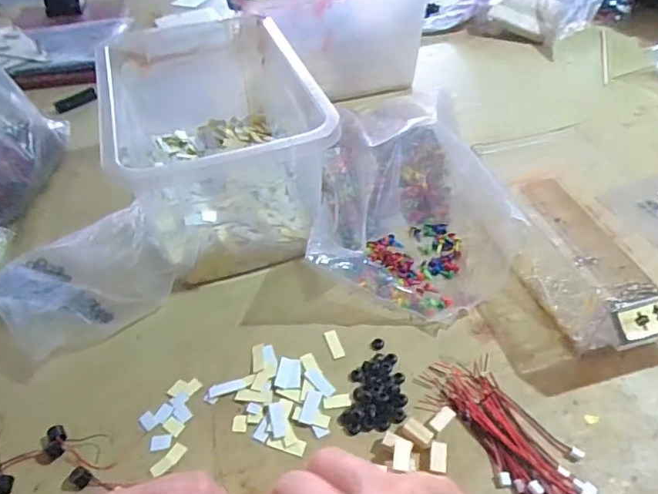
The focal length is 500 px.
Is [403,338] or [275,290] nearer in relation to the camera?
[403,338]

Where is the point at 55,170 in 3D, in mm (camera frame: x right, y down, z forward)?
(-340, -95, 620)

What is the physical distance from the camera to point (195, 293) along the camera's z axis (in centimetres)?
46.9

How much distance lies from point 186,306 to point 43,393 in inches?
5.17

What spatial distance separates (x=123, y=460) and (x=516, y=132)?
575 mm

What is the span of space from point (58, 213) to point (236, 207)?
0.231m

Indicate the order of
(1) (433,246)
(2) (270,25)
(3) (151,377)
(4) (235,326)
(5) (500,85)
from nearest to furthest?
(3) (151,377) → (4) (235,326) → (1) (433,246) → (2) (270,25) → (5) (500,85)

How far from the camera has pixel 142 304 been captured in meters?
0.454

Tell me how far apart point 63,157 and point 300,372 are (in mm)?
450

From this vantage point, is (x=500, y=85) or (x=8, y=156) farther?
(x=500, y=85)

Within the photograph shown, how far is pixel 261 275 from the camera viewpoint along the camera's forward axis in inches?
19.35

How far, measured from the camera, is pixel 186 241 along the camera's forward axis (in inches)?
18.90

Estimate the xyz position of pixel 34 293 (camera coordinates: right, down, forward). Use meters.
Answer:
(-0.259, 0.041, 0.435)

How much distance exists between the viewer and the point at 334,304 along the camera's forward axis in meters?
0.457

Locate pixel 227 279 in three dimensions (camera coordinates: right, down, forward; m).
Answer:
(-0.099, 0.032, 0.485)

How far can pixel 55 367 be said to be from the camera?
40.1cm

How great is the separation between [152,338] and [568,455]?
34.3cm

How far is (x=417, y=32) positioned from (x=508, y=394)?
509 millimetres

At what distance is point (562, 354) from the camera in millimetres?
417

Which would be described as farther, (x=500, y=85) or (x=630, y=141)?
(x=500, y=85)

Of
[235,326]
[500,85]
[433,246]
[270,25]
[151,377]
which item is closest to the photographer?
[151,377]

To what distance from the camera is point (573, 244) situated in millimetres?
504

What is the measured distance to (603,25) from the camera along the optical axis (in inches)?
34.61
